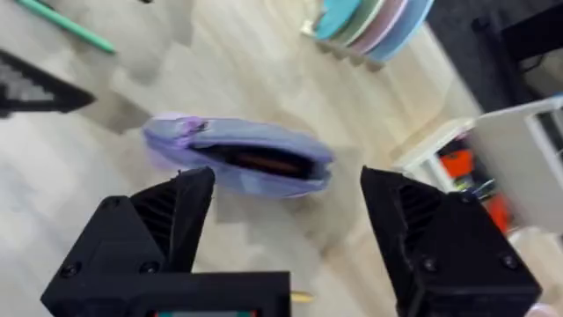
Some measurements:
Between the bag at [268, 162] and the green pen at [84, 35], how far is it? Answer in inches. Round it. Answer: approx 11 inches
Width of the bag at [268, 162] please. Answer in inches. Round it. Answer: Somewhere near 3 inches.
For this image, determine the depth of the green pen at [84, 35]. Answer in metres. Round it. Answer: Looks like 0.39 metres.
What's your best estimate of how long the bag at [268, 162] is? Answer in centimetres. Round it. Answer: close to 21 centimetres
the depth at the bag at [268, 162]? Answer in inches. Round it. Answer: About 15 inches from the camera.
